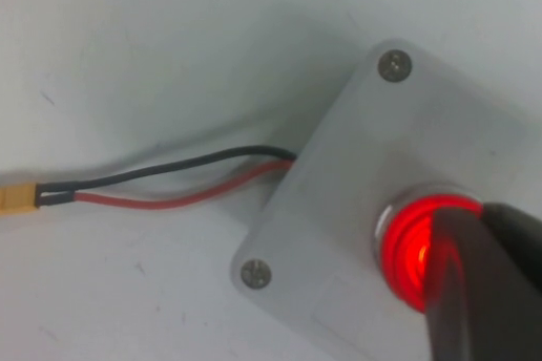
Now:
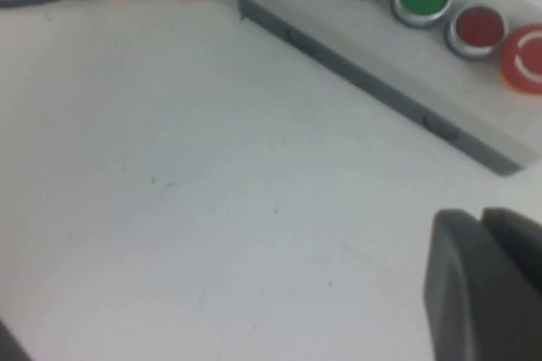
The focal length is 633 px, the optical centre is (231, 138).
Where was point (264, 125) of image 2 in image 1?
out of view
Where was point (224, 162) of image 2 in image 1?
out of view
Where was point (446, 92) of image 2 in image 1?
out of view
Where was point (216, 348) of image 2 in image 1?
out of view
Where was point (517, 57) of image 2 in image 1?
out of view
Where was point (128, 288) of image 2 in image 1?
out of view
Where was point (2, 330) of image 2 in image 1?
out of view
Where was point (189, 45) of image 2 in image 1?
[167, 304]
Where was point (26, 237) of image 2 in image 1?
out of view
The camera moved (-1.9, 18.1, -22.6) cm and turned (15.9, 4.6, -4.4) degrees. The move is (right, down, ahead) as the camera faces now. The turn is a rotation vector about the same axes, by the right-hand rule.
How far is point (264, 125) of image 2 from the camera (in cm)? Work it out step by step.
In image 1: out of view, so can't triangulate
Depth by eye ≈ 41.1 cm
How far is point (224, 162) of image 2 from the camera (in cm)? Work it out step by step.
In image 1: out of view, so can't triangulate
Depth by eye ≈ 40.6 cm
